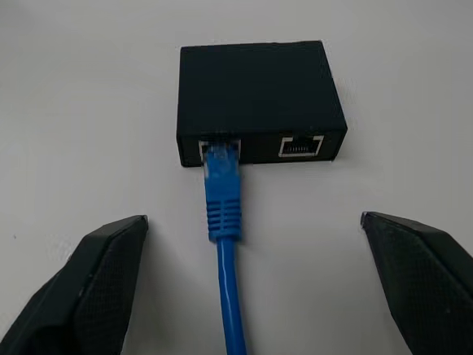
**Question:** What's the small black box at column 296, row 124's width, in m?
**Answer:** roughly 0.054 metres

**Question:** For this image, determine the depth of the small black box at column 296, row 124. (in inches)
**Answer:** The camera is 4.1 inches from the small black box at column 296, row 124.

